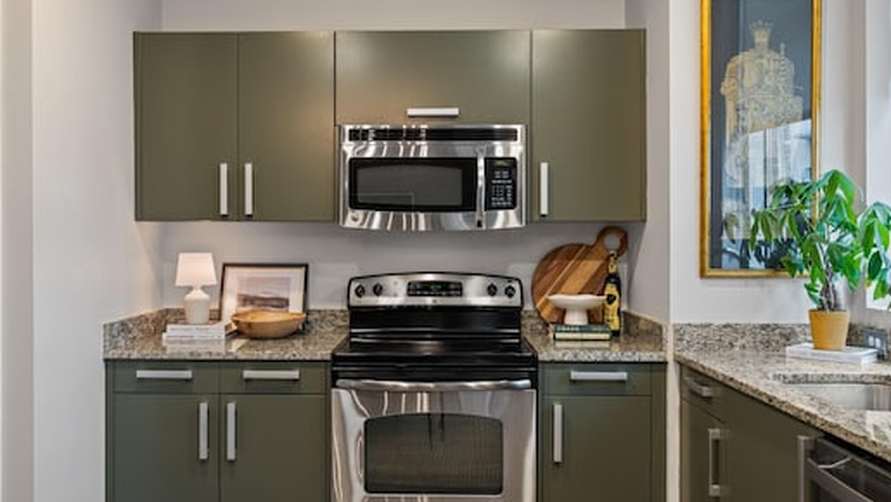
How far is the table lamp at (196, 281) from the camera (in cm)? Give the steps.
Endpoints: (196, 252), (196, 324)
Physical size ≈ 29.3 cm
Size in the image = 324 − 252 = 72 px
Focal length ≈ 770 px
Distance = focal length × physical size ÷ size in the image = 770 × 29.3 ÷ 72 = 313.3 cm
